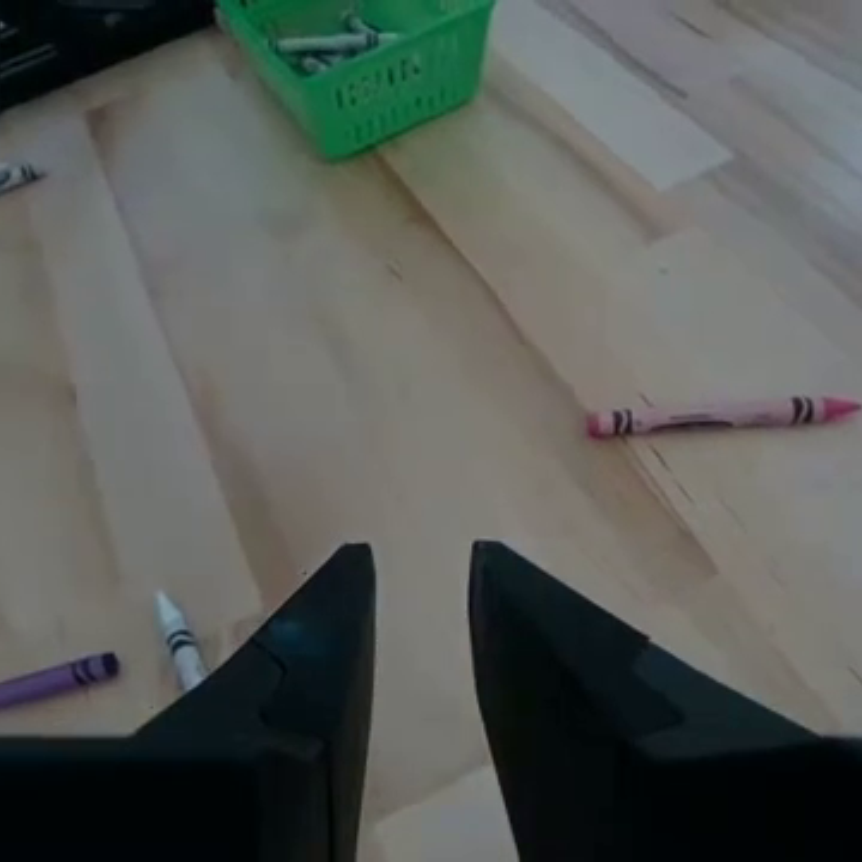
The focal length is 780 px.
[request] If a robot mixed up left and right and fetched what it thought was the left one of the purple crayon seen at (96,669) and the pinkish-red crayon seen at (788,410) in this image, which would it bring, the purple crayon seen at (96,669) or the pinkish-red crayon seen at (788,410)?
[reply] the pinkish-red crayon
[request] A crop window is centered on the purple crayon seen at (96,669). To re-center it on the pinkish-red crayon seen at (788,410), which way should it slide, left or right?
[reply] right
